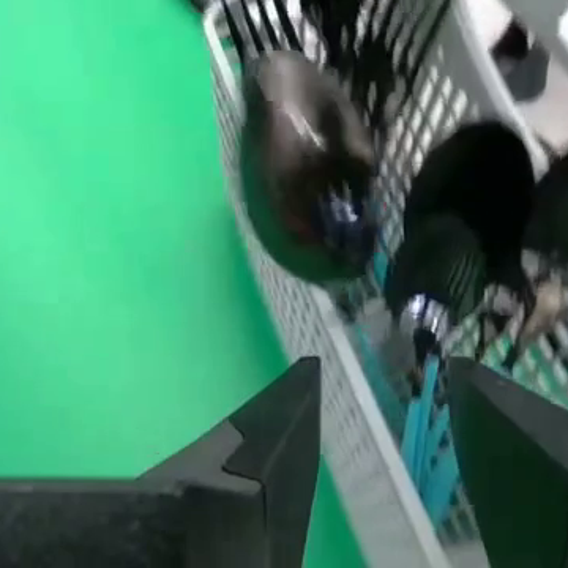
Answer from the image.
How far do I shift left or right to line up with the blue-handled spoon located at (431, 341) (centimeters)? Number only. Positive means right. 1.7
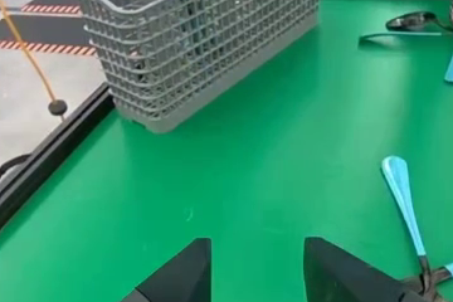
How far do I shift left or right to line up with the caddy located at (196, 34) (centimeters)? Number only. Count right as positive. -4.0
